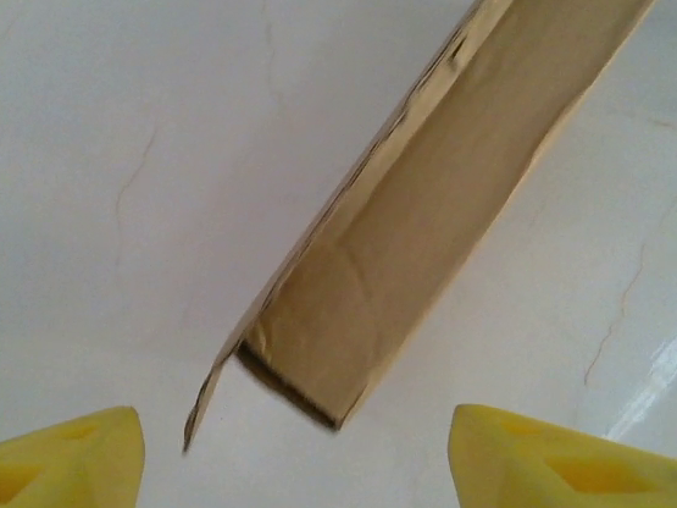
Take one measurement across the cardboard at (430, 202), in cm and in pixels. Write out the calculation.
Real span ~ 5.2 cm
Endpoints: (365, 154), (479, 238)
Span in the image = sqrt((479 - 365)**2 + (238 - 154)**2) = 142 px
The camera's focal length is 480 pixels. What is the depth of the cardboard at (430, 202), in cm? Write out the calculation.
Depth = focal length * real span / span in the image = 480 * 5.2 / 142 = 17.6 cm
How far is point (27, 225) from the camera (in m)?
0.414
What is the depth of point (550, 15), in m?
0.174
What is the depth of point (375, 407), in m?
0.316
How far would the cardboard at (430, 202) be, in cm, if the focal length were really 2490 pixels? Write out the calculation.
Depth = focal length * real span / span in the image = 2490 * 5.2 / 142 = 91.2 cm
